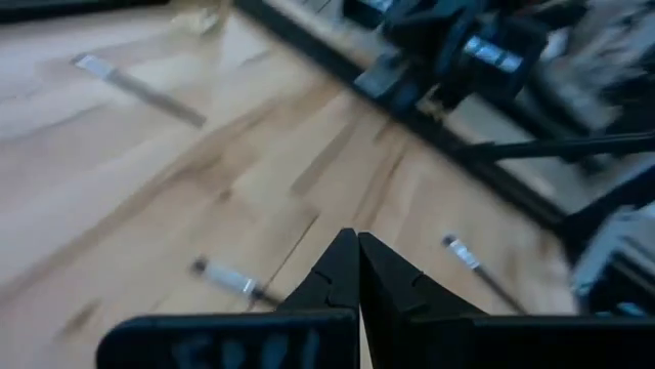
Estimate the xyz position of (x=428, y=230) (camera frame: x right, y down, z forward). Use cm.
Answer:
(12.3, 5.3, 41.8)

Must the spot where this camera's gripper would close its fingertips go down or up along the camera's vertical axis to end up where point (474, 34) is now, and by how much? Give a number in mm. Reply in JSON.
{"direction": "up", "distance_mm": 146}

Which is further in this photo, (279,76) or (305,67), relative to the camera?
(305,67)

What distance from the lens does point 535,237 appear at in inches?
20.73

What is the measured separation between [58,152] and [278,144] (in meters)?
0.205

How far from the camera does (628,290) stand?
0.546 metres

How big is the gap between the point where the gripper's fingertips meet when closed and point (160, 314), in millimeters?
186

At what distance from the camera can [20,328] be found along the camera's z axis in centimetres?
19.1

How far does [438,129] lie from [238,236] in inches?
15.82

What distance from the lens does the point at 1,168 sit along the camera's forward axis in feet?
0.788

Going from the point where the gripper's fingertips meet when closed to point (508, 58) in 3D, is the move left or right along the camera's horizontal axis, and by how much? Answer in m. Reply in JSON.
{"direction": "right", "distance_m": 0.133}

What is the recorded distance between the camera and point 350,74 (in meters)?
0.557

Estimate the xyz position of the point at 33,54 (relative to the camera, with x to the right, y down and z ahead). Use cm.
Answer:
(-28.6, -12.8, 31.6)

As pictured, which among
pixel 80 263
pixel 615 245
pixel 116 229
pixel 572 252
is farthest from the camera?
pixel 572 252

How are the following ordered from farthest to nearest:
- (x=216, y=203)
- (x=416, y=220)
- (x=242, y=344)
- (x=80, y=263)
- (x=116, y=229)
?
(x=416, y=220)
(x=216, y=203)
(x=116, y=229)
(x=80, y=263)
(x=242, y=344)

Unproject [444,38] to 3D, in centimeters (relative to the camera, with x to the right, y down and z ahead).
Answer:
(9.5, -12.4, 27.3)

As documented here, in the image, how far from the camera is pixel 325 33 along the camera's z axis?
0.627 metres

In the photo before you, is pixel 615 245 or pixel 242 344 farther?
pixel 615 245

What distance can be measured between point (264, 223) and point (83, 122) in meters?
0.185

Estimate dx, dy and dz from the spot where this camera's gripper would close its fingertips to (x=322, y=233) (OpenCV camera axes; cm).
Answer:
(-1.8, 2.7, 22.9)

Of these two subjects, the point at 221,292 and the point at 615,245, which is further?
the point at 615,245

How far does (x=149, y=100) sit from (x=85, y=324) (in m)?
0.228

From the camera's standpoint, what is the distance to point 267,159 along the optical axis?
0.369 m

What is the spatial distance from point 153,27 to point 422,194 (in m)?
0.421

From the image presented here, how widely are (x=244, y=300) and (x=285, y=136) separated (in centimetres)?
21.1

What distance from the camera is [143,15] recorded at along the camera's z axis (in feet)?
1.422

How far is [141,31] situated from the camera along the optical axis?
411mm
